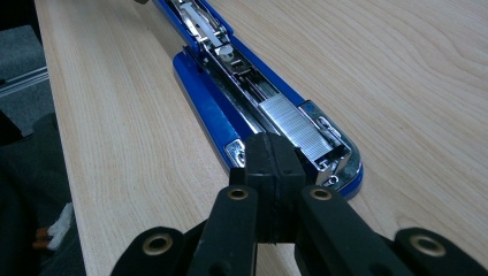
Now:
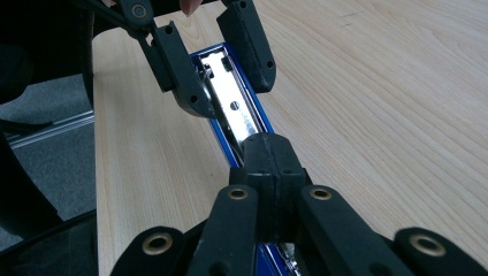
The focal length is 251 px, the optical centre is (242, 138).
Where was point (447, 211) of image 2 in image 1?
[331, 29]
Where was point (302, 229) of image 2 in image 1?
on the gripper
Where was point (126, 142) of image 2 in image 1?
[67, 14]
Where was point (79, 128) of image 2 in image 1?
[37, 84]
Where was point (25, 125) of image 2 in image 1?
out of view
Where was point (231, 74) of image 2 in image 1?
out of view
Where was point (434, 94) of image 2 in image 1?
out of view
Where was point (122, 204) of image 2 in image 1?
[68, 53]
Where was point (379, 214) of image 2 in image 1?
[280, 36]
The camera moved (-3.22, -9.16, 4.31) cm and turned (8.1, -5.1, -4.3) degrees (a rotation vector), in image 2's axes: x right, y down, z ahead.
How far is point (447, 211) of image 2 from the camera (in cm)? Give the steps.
Same point in image 1: (331, 29)
Lens distortion: small
With the camera's turn undone = (331, 29) rotated by (-8.1, 5.1, 4.3) degrees = (359, 73)
Shift in y = 73 − 211 = -138 px
Pixels from centre = 73 − 138 = -65 px
Depth = (focal length × move down − pixels from centre × move ahead) / shift = (251 × (-9.16) − (-65) × 4.31) / (-138) = (-2299.16 − (-280.15)) / (-138) = -2019.01 / (-138) = 14.6 cm
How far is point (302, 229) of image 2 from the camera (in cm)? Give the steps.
Same point in image 1: it moves with the camera, so can't triangulate
Estimated depth ≈ 7.0 cm
